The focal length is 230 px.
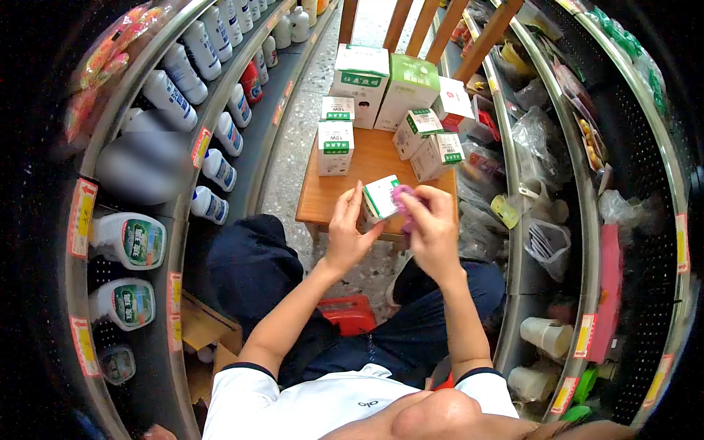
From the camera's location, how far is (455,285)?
0.30 meters

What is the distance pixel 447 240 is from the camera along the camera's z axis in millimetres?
282

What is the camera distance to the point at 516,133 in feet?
1.78

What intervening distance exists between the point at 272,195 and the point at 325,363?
69.1cm

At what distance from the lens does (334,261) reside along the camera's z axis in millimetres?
361

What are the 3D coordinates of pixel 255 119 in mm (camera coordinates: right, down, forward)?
(-434, -423, 771)

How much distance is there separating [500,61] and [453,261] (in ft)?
3.03

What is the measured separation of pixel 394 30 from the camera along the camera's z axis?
0.34 meters

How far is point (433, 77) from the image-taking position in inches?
14.39

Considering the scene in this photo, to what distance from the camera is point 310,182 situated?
1.533ft

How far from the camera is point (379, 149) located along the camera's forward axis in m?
0.52

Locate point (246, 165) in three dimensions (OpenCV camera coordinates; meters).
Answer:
(-0.428, -0.213, 0.733)

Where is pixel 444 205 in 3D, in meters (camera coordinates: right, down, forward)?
(0.112, -0.024, 0.293)

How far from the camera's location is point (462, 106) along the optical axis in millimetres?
400
